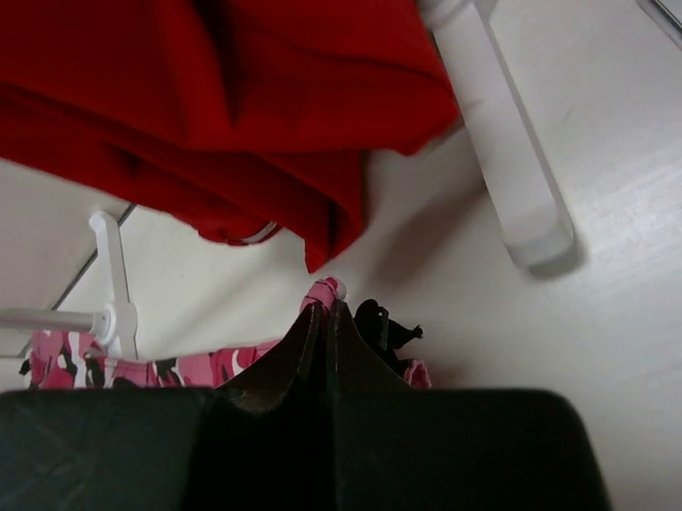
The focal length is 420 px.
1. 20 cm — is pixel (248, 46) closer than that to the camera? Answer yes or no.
yes
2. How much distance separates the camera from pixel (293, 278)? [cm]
Pixel (293, 278) sits about 34.7 cm away.
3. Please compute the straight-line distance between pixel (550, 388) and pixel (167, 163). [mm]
Roughly 208 mm.
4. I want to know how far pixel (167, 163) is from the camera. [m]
It's roughly 0.175 m from the lens.
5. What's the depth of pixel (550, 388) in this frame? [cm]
Somewhere near 20.9 cm.
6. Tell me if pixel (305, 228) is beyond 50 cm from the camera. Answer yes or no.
no
